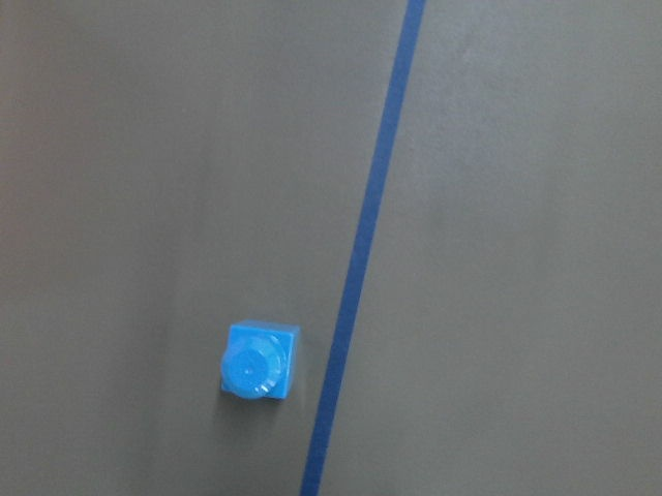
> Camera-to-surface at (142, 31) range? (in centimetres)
26.7 cm
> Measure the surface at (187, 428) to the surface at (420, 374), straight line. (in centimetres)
12.3 cm
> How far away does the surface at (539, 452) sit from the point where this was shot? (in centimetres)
24.2 cm
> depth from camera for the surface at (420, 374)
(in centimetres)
24.7 cm
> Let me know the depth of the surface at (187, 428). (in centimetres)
24.6 cm
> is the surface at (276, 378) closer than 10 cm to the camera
No
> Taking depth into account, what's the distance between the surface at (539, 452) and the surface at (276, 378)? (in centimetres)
13.9 cm
